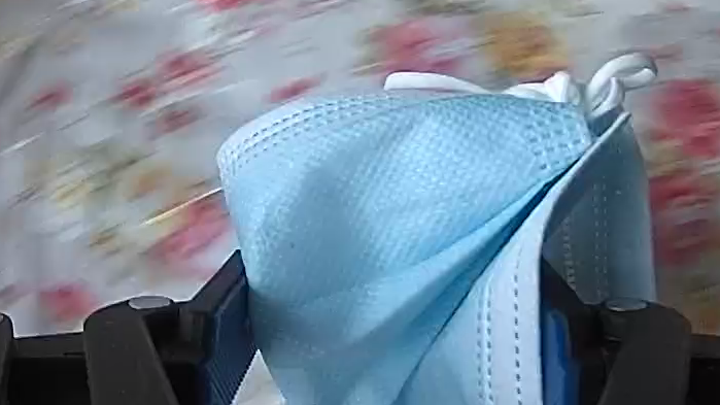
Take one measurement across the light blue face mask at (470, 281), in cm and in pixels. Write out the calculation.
Real size: about 6.7 cm
Endpoints: (250, 299), (652, 267)
Size in pixels = sqrt((652 - 250)^2 + (299 - 267)^2) = 403 px
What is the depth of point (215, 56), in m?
0.24
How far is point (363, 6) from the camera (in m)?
0.24
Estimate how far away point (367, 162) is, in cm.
11.8
